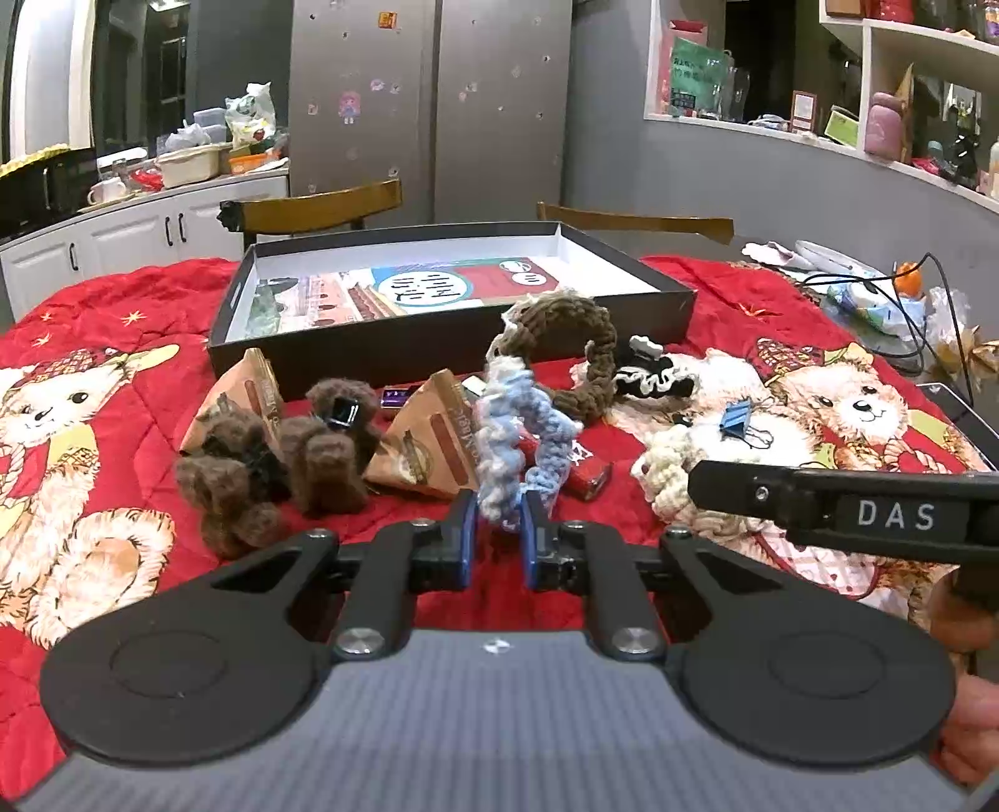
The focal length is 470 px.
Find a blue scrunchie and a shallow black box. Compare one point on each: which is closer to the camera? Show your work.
Blue scrunchie: at (511, 396), depth: about 15.0 cm
Shallow black box: at (404, 348), depth: about 25.5 cm
Comparison: 15.0 < 25.5
Answer: blue scrunchie
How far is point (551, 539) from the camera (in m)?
0.11
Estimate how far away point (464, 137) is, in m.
1.36
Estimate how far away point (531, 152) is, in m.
1.49
